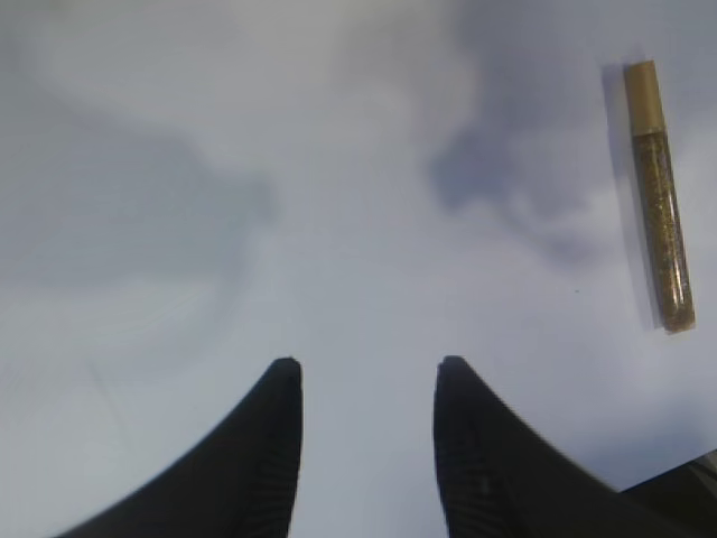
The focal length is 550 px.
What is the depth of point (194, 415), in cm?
24.9
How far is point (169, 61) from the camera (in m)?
0.23
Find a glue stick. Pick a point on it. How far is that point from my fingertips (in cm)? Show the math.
Where the fingertips would meet: pixel (368, 396), depth ≈ 12.0 cm
Glue stick: pixel (658, 197), depth ≈ 25.8 cm
Forward = object depth - fingertip depth = 25.8 - 12.0 = 13.8 cm
Right of the fingertips ≈ 13.7 cm
Down from the fingertips ≈ -5.6 cm
Total distance = sqrt(forward^2 + right^2 + down^2) = sqrt(13.8^2 + 13.7^2 + (-5.6)^2) = 20.2 cm
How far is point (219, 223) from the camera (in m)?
0.24
